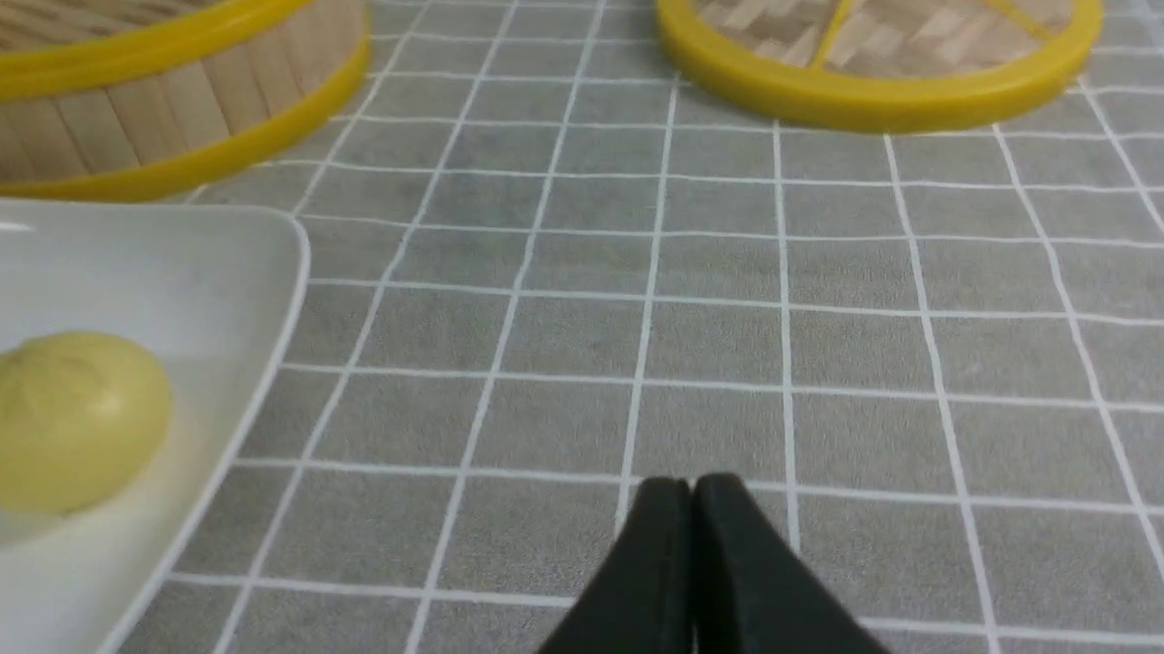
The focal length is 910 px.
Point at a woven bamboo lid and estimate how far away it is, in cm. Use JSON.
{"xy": [950, 8], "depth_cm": 44.1}
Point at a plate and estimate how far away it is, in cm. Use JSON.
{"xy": [179, 276], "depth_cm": 32.9}
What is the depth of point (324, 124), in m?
0.428
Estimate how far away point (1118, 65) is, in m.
0.458
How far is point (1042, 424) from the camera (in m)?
0.284
